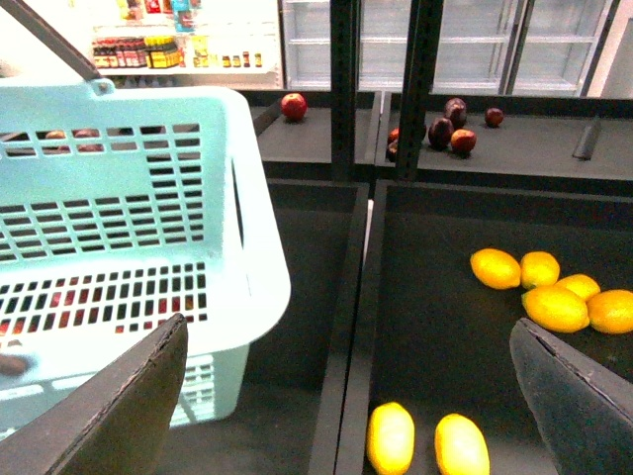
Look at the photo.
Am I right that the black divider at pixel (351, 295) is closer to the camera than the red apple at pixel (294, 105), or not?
yep
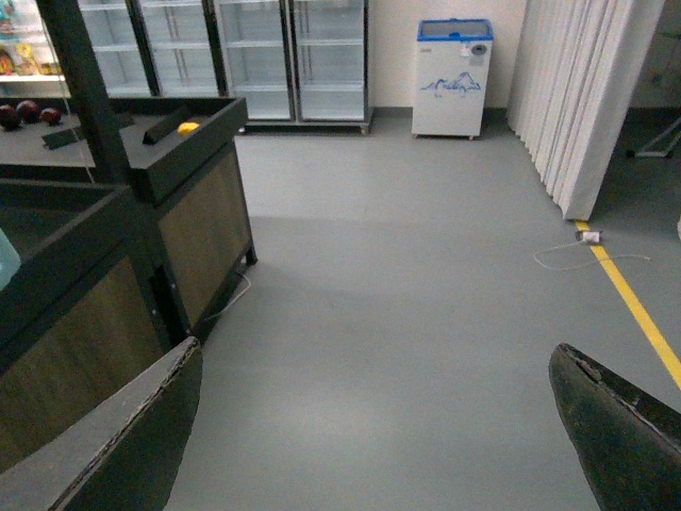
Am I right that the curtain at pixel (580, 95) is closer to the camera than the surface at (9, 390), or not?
nope
